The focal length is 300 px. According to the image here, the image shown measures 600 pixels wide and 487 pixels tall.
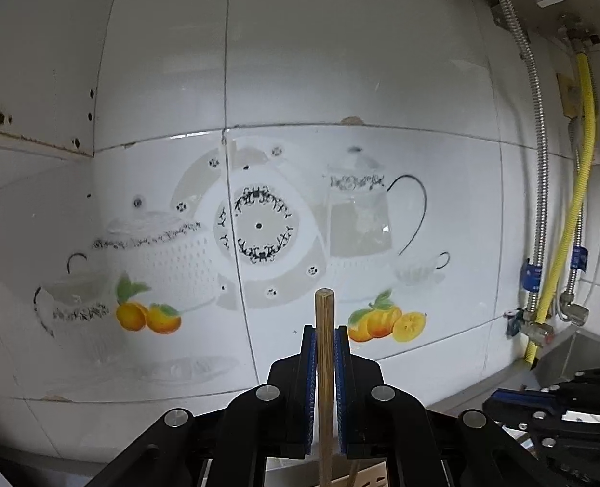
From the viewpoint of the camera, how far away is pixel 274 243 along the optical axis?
0.851ft

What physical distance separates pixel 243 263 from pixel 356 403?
19.5cm

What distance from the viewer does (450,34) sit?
0.266 metres

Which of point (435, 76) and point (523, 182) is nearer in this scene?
point (435, 76)

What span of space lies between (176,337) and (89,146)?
19.0 cm

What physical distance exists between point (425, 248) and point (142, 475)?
0.309 m

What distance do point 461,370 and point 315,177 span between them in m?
0.333

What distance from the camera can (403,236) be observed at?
11.36 inches

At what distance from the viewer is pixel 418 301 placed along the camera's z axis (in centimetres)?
30.6

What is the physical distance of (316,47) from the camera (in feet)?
0.780

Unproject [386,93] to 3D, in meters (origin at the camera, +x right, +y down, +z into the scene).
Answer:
(0.083, -0.151, 0.260)

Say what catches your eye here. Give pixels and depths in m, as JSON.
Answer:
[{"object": "round wooden chopstick", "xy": [324, 381], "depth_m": 0.109}]

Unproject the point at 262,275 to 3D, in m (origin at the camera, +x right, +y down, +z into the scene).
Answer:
(-0.033, 0.029, 0.262)

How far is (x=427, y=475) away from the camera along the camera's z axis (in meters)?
0.043

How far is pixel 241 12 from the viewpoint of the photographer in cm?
21.5

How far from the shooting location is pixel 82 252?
8.56 inches

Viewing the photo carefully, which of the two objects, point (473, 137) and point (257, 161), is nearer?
point (257, 161)

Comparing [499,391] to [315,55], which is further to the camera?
[315,55]
